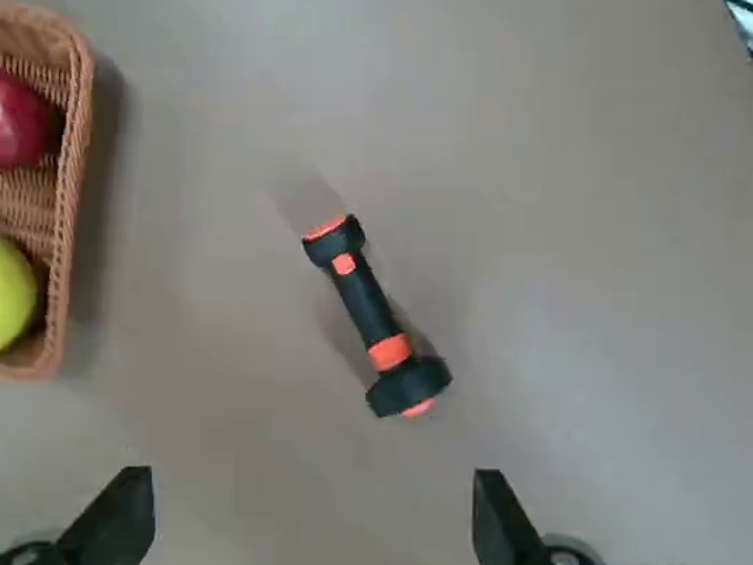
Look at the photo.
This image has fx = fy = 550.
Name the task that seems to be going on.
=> Picking up the black and orange object
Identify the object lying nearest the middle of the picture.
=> It is a black tool-like object with orange accents, shaped like a small flashlight or dumbbell.
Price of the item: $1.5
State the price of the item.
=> The price of the item is $1.5.
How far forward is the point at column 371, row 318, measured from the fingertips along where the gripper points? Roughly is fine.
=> 278 mm.
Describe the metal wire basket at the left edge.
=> The basket at the left edge isn't metal wire; it looks like light brown woven wicker.
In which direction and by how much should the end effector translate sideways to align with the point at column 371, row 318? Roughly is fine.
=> Right: 24 mm.
